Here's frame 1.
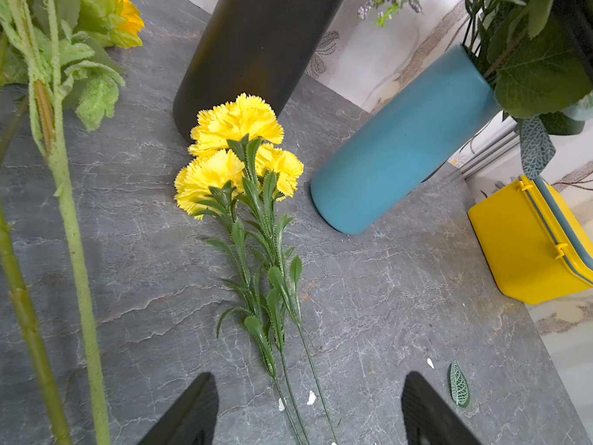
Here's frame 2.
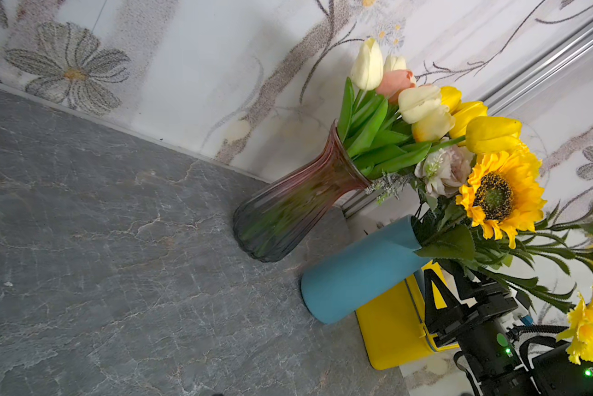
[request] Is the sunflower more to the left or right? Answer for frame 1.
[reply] Left
